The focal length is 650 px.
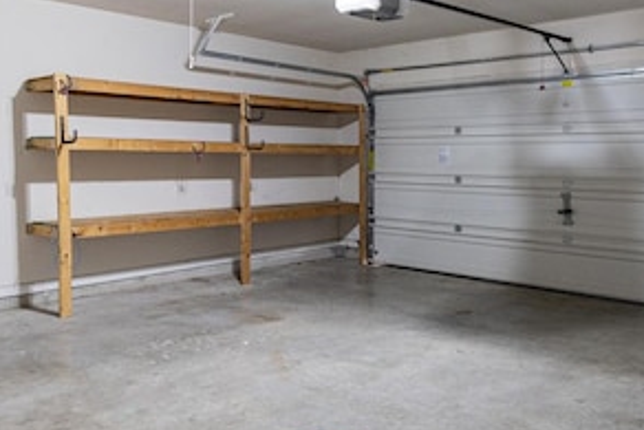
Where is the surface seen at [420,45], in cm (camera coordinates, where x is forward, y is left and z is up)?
(668, -103, 179)

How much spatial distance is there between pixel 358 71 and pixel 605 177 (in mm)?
2992

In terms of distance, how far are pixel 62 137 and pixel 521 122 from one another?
3.91 m

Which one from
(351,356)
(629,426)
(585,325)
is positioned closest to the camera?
(629,426)

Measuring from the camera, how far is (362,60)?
721cm

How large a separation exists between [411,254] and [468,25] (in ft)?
8.03

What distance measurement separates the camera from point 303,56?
7.04m

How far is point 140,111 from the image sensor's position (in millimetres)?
5711

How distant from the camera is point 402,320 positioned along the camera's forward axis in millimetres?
4741

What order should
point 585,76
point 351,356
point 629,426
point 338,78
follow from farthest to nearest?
1. point 338,78
2. point 585,76
3. point 351,356
4. point 629,426

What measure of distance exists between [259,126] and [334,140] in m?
1.12

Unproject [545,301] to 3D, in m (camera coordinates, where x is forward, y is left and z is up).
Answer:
(5.42, -1.84, -0.69)

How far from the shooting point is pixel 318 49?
7171 mm

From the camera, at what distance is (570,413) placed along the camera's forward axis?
3.01 metres

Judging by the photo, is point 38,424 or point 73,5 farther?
point 73,5

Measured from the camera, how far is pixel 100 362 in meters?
3.76

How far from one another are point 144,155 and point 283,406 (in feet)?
10.8

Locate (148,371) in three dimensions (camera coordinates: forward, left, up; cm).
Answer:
(361, 92, -82)

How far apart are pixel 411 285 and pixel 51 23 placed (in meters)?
3.79

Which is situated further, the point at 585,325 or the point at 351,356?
the point at 585,325

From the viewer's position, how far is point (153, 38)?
18.9ft

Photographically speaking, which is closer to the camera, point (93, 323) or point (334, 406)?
point (334, 406)

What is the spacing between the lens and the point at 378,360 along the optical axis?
3.80 meters
